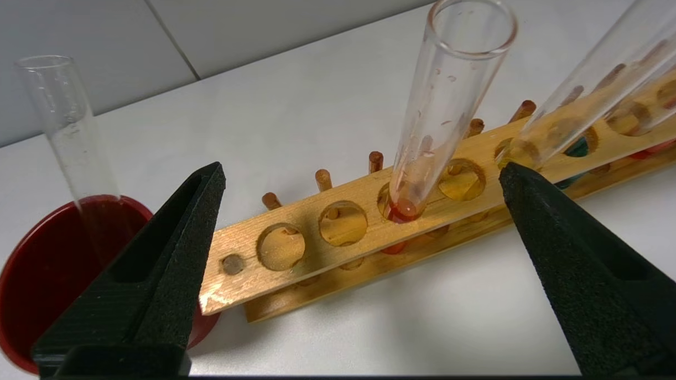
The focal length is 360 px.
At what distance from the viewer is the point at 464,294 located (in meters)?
0.233

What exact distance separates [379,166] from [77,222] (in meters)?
0.164

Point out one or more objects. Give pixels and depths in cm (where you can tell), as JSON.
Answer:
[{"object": "red cup", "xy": [34, 270], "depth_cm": 17.8}, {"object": "empty tube", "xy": [67, 127]}, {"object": "red tube", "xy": [437, 110]}]

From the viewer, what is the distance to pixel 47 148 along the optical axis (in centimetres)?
31.4

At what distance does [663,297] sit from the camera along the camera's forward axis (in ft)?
0.225

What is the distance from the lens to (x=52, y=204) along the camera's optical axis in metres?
0.289

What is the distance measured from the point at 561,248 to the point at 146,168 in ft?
0.983

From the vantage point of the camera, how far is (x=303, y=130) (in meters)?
0.295

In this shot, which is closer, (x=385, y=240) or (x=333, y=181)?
(x=385, y=240)

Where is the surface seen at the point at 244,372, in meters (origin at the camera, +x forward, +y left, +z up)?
(0.225, 0.059, -0.115)

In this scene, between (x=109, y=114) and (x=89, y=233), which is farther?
(x=109, y=114)

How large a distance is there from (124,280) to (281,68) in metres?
0.281

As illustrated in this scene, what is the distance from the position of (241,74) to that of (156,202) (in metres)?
0.137

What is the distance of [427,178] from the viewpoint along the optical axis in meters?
0.134

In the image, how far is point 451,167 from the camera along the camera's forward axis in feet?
0.588

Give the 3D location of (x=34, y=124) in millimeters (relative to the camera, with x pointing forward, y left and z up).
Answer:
(313, 272, 59)

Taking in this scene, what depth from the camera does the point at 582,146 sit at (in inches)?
6.99
